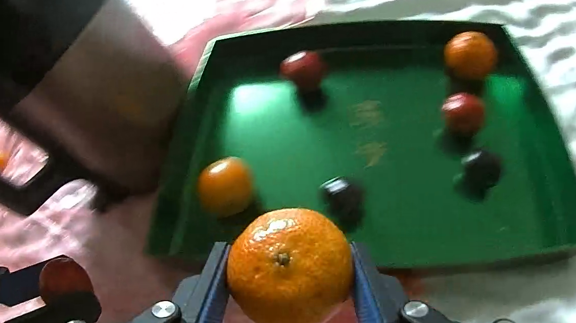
For the red fruit located at (463, 110) to get to the largest orange located at (290, 273), it must be dragged across the image to the left.
In this photo, the way the green tray located at (378, 131) must go, left or right, to reach the largest orange located at (290, 273) is left.
Toward the red fruit located at (463, 110), the largest orange located at (290, 273) must move in the image in this vertical direction: up.
Against the largest orange located at (290, 273), in depth from the camera, the green tray located at (378, 131) is farther.
